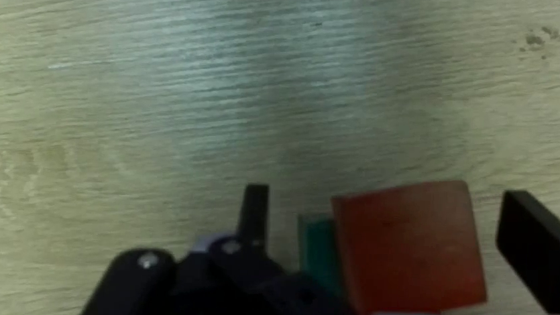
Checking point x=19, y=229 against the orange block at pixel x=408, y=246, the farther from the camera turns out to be point x=19, y=229.
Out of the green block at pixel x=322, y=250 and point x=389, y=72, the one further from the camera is point x=389, y=72.
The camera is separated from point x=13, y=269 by 9.0 inches.
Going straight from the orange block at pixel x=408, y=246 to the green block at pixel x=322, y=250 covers 1.3 inches.
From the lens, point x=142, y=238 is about 9.2 inches away.
